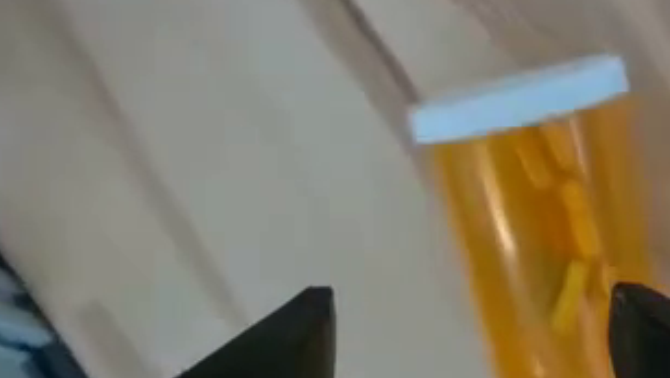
How far is point (221, 62) from me, looking through this camera?
19.6 cm.
What distance is point (31, 296) from the camera at?
23.8 cm.
In the actual world, point (221, 62) is how far from point (197, 184)?
3.5 cm.
Depth of point (197, 184) from the viewer?
20.6 cm.
Can you see whether point (276, 182) or point (640, 256) is farther from the camera?
Point (276, 182).
Say the depth of point (180, 167).
20.7 cm.
Estimate the camera's range to point (108, 363).
23.0 cm.
I'm wondering how far point (640, 256) is from point (180, 167).
12.6 cm.
